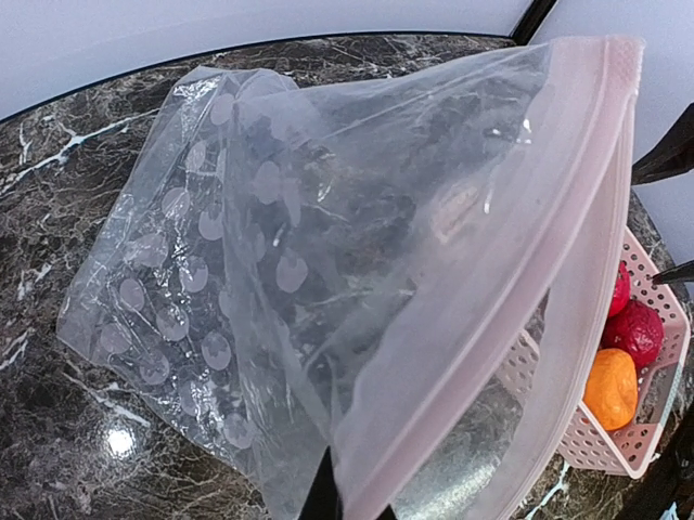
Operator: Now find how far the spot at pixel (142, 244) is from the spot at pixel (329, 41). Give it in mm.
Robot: Looks like 364 millimetres.
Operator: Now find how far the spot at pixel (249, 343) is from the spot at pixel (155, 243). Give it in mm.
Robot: Looks like 117 millimetres.
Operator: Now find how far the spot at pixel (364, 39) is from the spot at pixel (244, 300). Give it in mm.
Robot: Looks like 409 millimetres.
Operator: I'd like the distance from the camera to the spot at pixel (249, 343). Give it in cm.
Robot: 27 centimetres from the camera.
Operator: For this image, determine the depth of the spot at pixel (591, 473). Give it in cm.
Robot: Maybe 28 centimetres.
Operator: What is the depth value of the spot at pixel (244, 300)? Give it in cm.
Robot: Around 28 centimetres.
